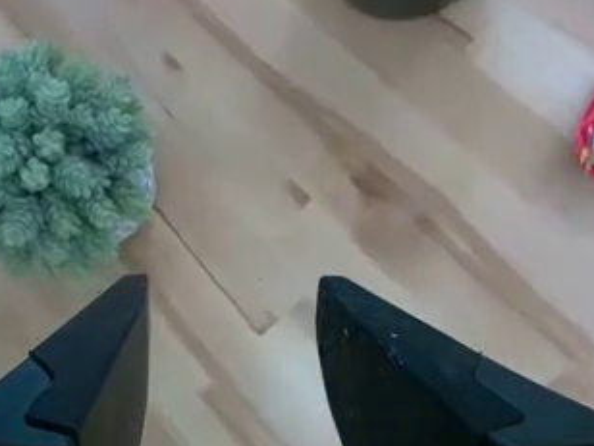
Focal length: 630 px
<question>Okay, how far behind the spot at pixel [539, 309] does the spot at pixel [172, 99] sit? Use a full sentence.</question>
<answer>The camera's distance to the spot at pixel [172, 99] is greater than its distance to the spot at pixel [539, 309] by 0.076 m.</answer>
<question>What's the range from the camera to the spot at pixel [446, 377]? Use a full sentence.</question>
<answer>In this image, the depth of the spot at pixel [446, 377] is roughly 0.075 m.</answer>
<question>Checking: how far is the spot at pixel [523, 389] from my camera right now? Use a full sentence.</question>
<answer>The spot at pixel [523, 389] lies at roughly 0.074 m from the camera.</answer>
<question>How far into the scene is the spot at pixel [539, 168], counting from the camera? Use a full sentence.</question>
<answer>The scene depth at the spot at pixel [539, 168] is 0.399 m.</answer>
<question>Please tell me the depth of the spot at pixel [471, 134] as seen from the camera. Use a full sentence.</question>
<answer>The picture puts the spot at pixel [471, 134] at a depth of 0.411 m.</answer>
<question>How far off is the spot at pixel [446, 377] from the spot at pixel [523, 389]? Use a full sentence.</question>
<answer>The Euclidean distance from the spot at pixel [523, 389] to the spot at pixel [446, 377] measures 0.008 m.</answer>
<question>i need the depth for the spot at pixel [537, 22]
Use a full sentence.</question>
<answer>The range from the camera to the spot at pixel [537, 22] is 0.413 m.</answer>
